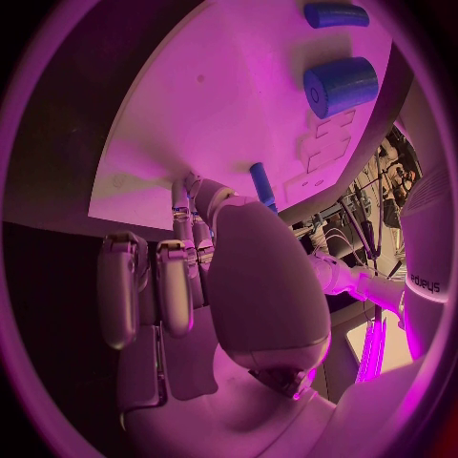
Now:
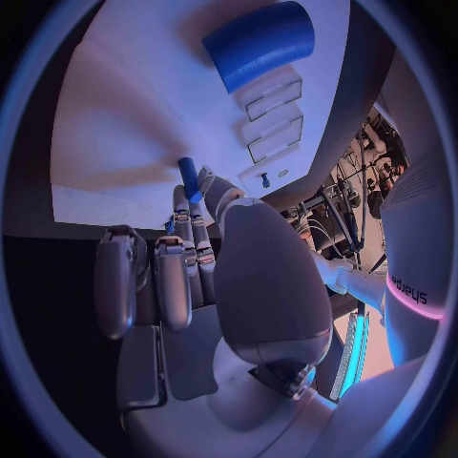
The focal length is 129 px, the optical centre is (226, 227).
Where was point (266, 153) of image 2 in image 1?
[317, 164]
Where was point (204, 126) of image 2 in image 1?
[279, 135]
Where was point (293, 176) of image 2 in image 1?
[324, 186]
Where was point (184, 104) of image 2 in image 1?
[273, 112]
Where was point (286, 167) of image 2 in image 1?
[323, 177]
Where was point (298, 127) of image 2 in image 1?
[345, 145]
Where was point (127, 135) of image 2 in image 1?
[213, 127]
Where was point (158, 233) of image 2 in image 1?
hidden
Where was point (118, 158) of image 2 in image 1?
[193, 149]
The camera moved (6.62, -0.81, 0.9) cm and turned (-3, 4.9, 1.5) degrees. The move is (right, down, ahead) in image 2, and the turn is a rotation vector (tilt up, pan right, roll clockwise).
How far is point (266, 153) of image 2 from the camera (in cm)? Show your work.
In image 1: (317, 164)
Lens distortion: too large to triangulate
Depth by eye: about 14.7 cm
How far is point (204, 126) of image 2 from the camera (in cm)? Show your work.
In image 1: (279, 135)
Lens distortion: too large to triangulate
Depth by eye: about 11.0 cm
